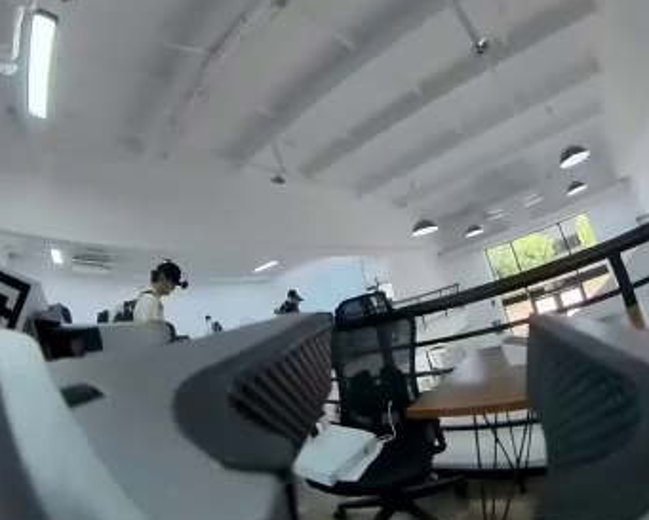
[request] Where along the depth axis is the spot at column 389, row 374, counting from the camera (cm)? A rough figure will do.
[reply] 152 centimeters
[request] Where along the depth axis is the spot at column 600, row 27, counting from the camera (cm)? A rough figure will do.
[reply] 180 centimeters
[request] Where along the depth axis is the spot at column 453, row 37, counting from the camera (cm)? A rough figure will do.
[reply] 245 centimeters
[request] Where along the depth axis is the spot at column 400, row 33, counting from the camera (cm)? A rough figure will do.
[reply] 223 centimeters
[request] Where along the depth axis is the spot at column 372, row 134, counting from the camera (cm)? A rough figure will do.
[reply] 426 centimeters
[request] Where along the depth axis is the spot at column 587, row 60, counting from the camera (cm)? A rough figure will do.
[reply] 247 centimeters
